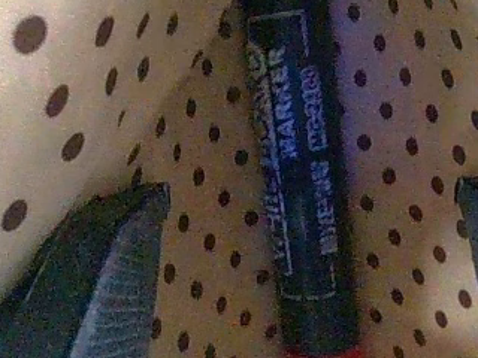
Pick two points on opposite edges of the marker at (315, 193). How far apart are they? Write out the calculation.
Actual span ≈ 1.8 cm
Edge pixels: (263, 199), (345, 191)
Span in the image = √((345 - 263)² + (199 - 191)²) = 82 px
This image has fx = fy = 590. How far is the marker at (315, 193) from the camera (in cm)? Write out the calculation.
Depth = focal length · actual span / span in the image = 590 · 1.8 / 82 = 13.0 cm
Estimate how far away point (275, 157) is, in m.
0.129
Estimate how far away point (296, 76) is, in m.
0.125
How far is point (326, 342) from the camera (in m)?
0.133
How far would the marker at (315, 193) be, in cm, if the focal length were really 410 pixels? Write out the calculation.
Depth = focal length · actual span / span in the image = 410 · 1.8 / 82 = 9.0 cm
